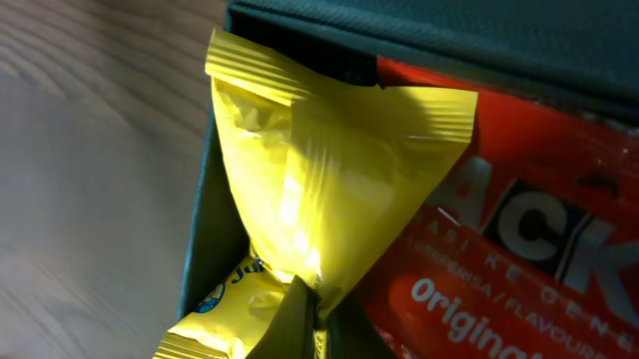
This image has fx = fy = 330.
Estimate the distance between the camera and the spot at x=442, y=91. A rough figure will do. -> The camera is 104 millimeters from the spot at x=442, y=91.
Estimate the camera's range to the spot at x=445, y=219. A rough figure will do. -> That's 108 millimeters.
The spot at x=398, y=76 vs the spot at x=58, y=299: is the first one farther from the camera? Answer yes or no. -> no
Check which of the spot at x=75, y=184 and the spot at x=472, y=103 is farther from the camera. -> Looks like the spot at x=75, y=184.
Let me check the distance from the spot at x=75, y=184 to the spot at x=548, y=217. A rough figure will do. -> Approximately 305 millimeters.
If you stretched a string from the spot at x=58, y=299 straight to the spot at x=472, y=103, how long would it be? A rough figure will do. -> Estimated: 387 millimeters.
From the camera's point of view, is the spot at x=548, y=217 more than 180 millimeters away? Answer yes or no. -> no
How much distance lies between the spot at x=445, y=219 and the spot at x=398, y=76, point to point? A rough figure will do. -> About 52 millimeters, straight-line.
